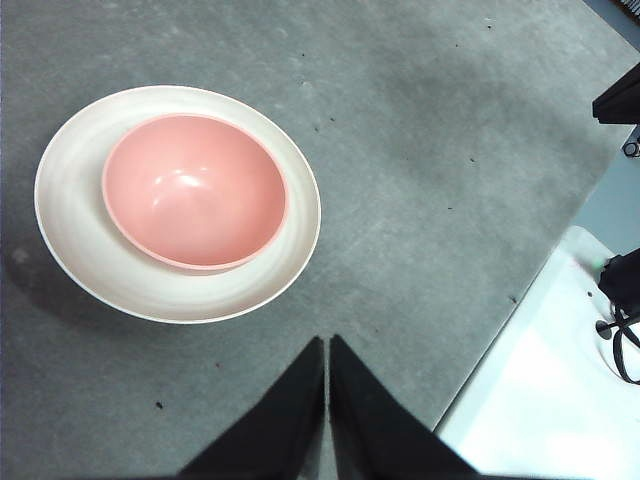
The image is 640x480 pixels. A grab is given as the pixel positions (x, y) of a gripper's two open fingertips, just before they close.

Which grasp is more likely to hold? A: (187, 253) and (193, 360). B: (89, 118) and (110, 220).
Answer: A

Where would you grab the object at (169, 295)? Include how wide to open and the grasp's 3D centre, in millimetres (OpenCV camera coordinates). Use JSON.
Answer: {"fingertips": [[30, 173], [148, 197]], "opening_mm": 77, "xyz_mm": [-168, -39, 325]}

